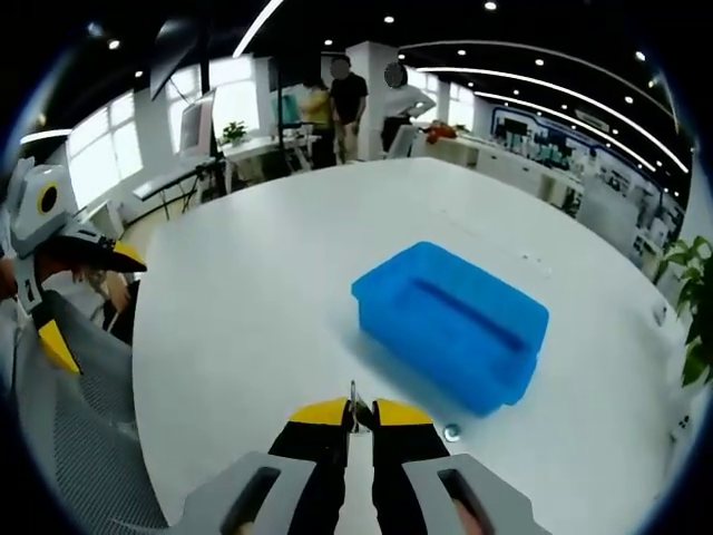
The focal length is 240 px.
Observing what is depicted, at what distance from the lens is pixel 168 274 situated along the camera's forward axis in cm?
30.0

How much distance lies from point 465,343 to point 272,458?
20.9 cm

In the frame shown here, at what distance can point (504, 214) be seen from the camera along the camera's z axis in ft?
1.59

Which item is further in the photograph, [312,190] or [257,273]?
[312,190]

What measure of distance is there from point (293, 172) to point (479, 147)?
2035mm

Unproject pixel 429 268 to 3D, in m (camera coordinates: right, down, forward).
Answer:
(0.082, -0.020, 0.266)

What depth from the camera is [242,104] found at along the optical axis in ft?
9.18

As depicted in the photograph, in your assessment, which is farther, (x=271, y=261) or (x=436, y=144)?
(x=436, y=144)

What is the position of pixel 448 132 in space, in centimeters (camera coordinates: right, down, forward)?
(114.8, -197.7, 240.8)

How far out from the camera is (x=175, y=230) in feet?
1.40

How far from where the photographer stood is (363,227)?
39.3 centimetres

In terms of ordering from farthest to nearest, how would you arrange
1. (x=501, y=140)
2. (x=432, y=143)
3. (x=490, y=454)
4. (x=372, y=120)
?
(x=501, y=140) → (x=372, y=120) → (x=432, y=143) → (x=490, y=454)

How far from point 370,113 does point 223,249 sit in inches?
151.34

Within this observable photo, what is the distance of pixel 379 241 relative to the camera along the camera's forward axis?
35.9 centimetres

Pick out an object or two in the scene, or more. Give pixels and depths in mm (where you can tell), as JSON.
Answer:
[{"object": "washer", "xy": [451, 430], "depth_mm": 152}, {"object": "thin metal tweezers", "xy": [353, 399]}]

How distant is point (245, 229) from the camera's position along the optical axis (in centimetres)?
40.0

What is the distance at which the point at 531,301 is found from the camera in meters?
0.19

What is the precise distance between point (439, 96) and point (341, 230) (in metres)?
6.08
